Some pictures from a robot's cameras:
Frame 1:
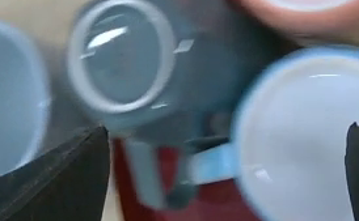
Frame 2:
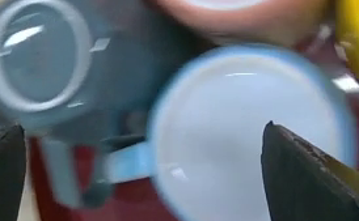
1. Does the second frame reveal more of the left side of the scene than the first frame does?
No.
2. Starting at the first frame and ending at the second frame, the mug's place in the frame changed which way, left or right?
Left.
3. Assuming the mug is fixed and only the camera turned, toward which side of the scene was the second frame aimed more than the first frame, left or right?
Right.
